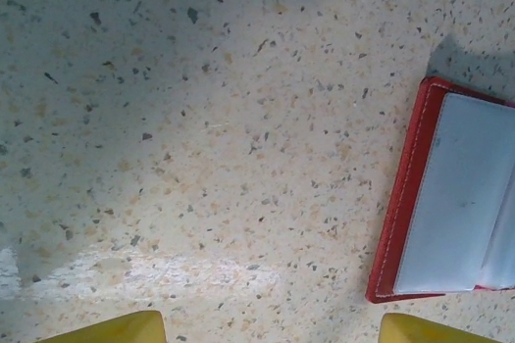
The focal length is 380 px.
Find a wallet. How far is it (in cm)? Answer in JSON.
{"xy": [485, 197], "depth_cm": 18.8}
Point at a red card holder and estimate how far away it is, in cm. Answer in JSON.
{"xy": [435, 87], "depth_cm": 15.9}
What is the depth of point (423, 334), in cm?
7.6
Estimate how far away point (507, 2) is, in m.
0.173
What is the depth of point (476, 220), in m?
0.190
